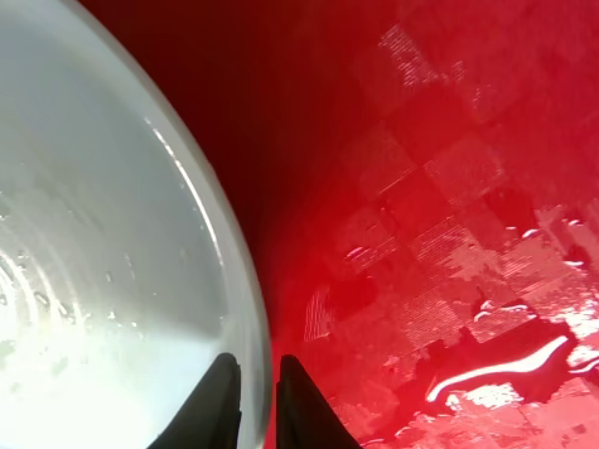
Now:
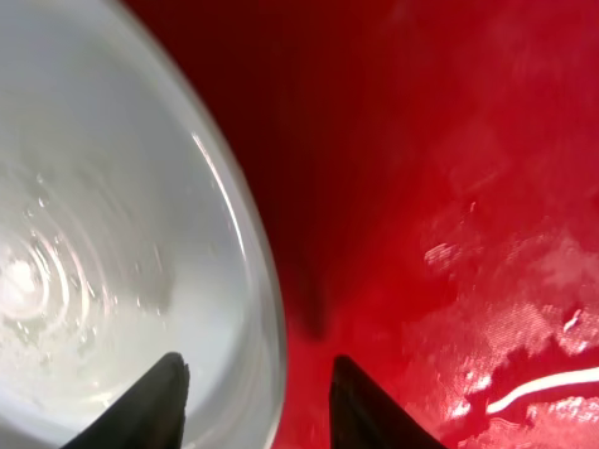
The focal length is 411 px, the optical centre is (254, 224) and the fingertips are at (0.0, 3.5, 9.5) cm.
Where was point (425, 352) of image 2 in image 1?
[354, 350]
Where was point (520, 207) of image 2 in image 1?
[425, 208]
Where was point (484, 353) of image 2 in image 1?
[406, 349]
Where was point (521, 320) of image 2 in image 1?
[436, 316]
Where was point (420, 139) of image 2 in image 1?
[331, 146]
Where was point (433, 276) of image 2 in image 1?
[353, 278]
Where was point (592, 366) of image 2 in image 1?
[501, 354]
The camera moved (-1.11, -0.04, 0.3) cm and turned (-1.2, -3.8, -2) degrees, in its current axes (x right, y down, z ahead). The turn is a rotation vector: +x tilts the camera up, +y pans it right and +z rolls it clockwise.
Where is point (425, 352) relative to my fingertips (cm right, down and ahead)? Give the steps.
Match in image 1: (354, 350)
Lens distortion: small
With the camera's turn undone = (354, 350) rotated by (1.2, 3.8, 2) degrees = (378, 347)
Parallax in x = 378 − 425 = -47 px
Pixels from centre = 378 − 254 = 124 px
Depth = (focal length × move right − pixels from centre × move ahead) / parallax = (411 × (-1.11) − 124 × 0.3) / (-47) = (-456.21 − 37.2) / (-47) = -493.41 / (-47) = 10.5 cm
Right of the camera = (x − centre x) × depth / focal length = (425 − 254) × 10.5 / 411 = 4.4 cm
Down from the camera = (y − centre y) × depth / focal length = (352 − 224) × 10.5 / 411 = 3.3 cm
Offset = (right, down, depth) − fingertips = (4.4, 3.3, 10.5) − (0.0, 3.5, 9.5) = (4.4, -0.2, 1.0) cm
Is that point where the fingertips would close? maybe
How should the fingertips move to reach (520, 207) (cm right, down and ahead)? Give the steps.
Match in image 1: (425, 208)
Lens distortion: small
With the camera's turn undone = (425, 208) rotated by (1.2, 3.8, 2) degrees = (459, 205)
Parallax in x = 459 − 520 = -61 px
Pixels from centre = 459 − 254 = 205 px
Depth = (focal length × move right − pixels from centre × move ahead) / parallax = (411 × (-1.11) − 205 × 0.3) / (-61) = (-456.21 − 61.5) / (-61) = -517.71 / (-61) = 8.5 cm
Right of the camera = (x − centre x) × depth / focal length = (520 − 254) × 8.5 / 411 = 5.5 cm
Down from the camera = (y − centre y) × depth / focal length = (207 − 224) × 8.5 / 411 = -0.4 cm
Offset = (right, down, depth) − fingertips = (5.5, -0.4, 8.5) − (0.0, 3.5, 9.5) = (5.5, -3.9, -1.0) cm
Is that point where the fingertips would close? no
